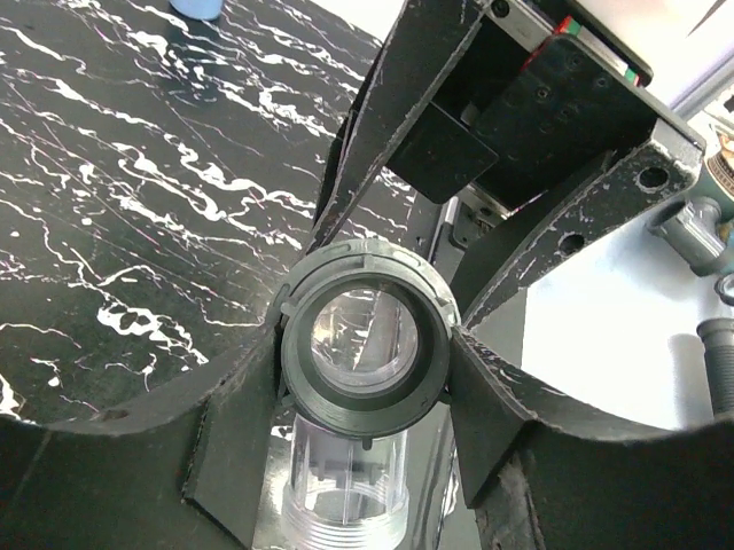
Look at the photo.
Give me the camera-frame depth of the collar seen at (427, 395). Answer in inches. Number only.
5.5
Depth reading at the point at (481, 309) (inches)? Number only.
6.7
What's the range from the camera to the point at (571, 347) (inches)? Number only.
19.6
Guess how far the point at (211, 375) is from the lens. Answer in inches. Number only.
3.9
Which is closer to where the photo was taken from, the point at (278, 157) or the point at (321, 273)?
point at (321, 273)
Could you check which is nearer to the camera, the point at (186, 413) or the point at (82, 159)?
point at (186, 413)
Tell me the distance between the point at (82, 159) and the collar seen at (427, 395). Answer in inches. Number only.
15.7
